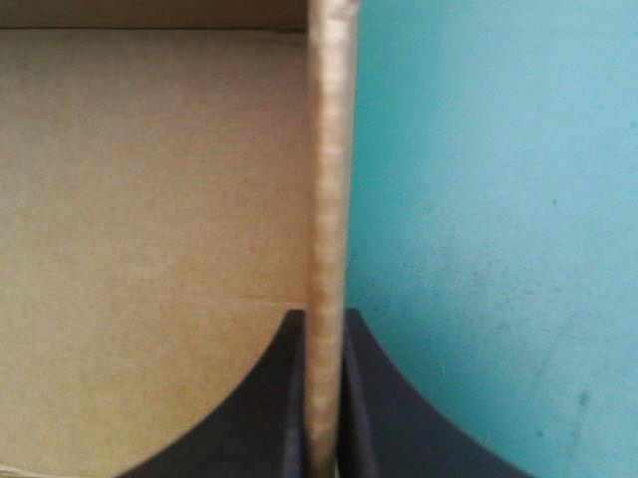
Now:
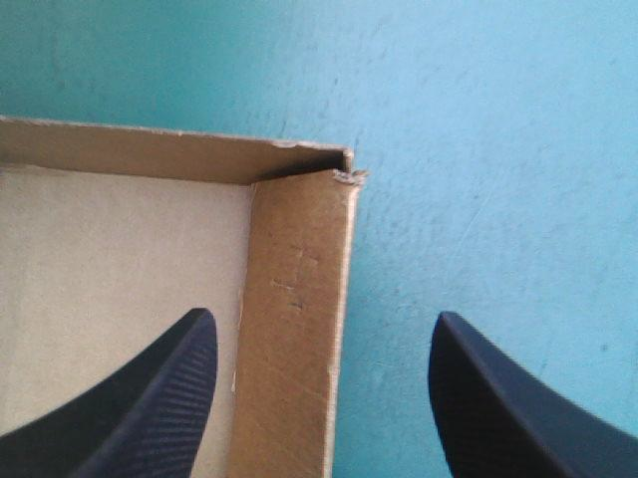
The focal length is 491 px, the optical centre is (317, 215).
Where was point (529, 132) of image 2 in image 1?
[478, 249]
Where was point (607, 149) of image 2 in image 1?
[542, 267]
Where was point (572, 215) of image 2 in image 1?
[509, 317]
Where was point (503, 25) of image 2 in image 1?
[462, 172]
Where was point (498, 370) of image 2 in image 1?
on the gripper
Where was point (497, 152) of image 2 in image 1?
[452, 263]
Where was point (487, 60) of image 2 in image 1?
[449, 196]
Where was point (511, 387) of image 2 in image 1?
on the gripper
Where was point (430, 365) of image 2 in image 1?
on the gripper
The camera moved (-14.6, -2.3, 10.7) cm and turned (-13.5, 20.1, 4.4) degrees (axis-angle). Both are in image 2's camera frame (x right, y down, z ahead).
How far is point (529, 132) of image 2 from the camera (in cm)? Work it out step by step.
Match in image 1: (478, 249)
Lens distortion: small
With the camera's turn undone = (478, 249) rotated by (13.5, -20.1, -4.4) degrees = (298, 127)
Parallax in x = 298 − 529 = -231 px
Pixels from centre = 298 − 317 = -19 px
Depth = (focal length × move right − pixels from centre × move ahead) / parallax = (491 × (-14.6) − (-19) × 10.7) / (-231) = (-7168.6 − (-203.3)) / (-231) = -6965.3 / (-231) = 30.2 cm
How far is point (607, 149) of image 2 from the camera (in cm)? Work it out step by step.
Match in image 1: (542, 267)
Lens distortion: small
With the camera's turn undone = (542, 267) rotated by (13.5, -20.1, -4.4) degrees = (355, 141)
Parallax in x = 355 − 607 = -252 px
Pixels from centre = 355 − 317 = 38 px
Depth = (focal length × move right − pixels from centre × move ahead) / parallax = (491 × (-14.6) − 38 × 10.7) / (-252) = (-7168.6 − 406.6) / (-252) = -7575.2 / (-252) = 30.1 cm
